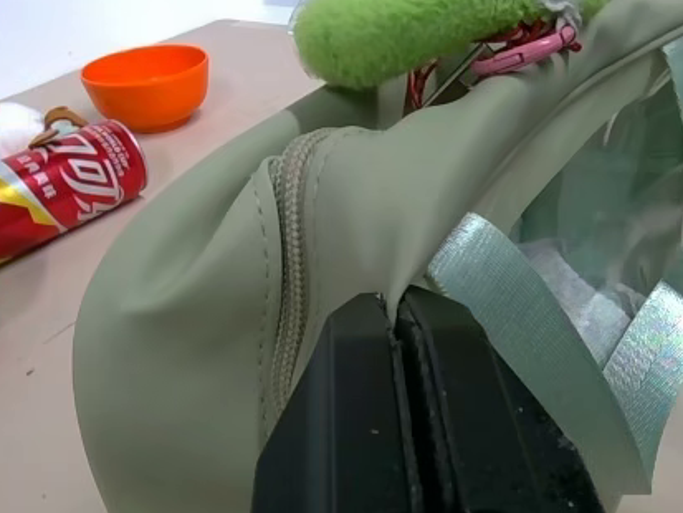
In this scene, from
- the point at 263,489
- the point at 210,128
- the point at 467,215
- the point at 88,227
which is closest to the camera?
the point at 263,489

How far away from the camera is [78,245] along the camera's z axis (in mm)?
413

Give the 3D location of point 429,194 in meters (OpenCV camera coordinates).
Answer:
(0.015, -0.011, 0.115)

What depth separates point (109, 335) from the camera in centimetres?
12.5

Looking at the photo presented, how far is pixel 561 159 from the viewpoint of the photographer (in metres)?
0.149

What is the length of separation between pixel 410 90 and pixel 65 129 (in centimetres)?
35.0

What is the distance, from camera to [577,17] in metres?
0.150

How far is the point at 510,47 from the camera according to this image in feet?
0.480

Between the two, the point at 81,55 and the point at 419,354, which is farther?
the point at 81,55

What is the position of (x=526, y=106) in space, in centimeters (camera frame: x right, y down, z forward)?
(3.9, -3.2, 14.0)

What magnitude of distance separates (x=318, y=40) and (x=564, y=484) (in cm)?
11.5

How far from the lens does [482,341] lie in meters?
0.077

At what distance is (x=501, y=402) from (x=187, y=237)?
3.10 inches

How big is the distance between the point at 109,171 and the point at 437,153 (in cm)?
34.7

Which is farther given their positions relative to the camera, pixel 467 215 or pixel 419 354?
pixel 467 215

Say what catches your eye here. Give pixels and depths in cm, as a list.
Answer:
- pink clip (526, 52): 14.3 cm

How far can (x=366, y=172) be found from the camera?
120mm

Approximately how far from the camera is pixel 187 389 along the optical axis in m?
0.125
